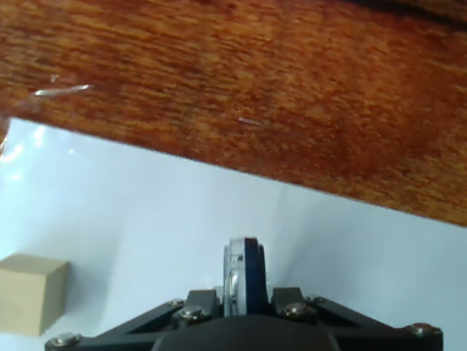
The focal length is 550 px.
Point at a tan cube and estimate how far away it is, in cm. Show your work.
Location: (24, 288)
Opposite edges: (19, 333), (28, 255)
Span in pixels = √((28 - 19)² + (333 - 255)²) = 79 px
Physical span ≈ 3.8 cm
Distance from the camera = focal length × physical span / span in pixels = 550 × 3.8 / 79 = 26.5 cm
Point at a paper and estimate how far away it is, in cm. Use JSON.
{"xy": [133, 211], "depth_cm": 29.3}
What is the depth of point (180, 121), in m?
0.292
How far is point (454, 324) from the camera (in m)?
0.289
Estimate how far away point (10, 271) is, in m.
0.264
